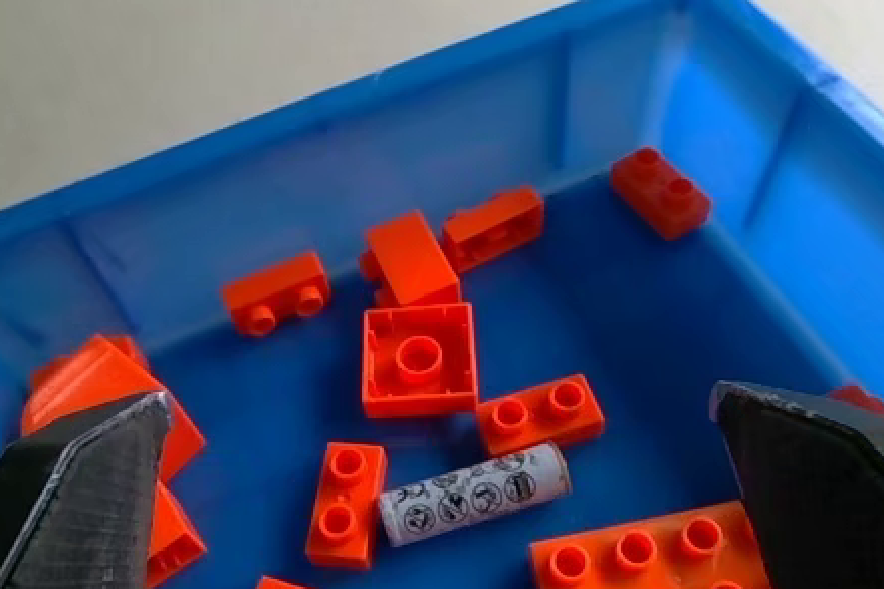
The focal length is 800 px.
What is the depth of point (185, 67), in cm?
33.2
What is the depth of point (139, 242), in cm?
22.0
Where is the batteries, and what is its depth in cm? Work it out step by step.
Pixel: (475, 495)
Edge pixels: (381, 522), (568, 466)
Apparent span = √((568 − 381)² + (522 − 466)²) = 195 px
Real span ≈ 4.6 cm
Depth = focal length × real span ÷ apparent span = 800 × 4.6 ÷ 195 = 18.9 cm
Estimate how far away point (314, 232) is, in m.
0.237
